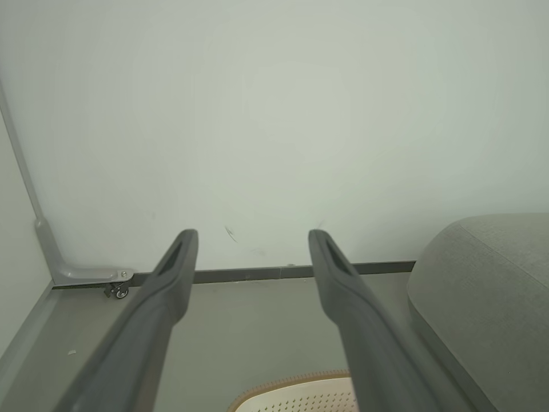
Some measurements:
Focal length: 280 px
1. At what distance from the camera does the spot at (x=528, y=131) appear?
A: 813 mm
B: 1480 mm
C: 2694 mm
A
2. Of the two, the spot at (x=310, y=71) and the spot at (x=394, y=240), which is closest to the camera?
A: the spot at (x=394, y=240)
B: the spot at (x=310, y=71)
B
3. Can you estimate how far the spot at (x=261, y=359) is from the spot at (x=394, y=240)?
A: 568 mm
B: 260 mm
A
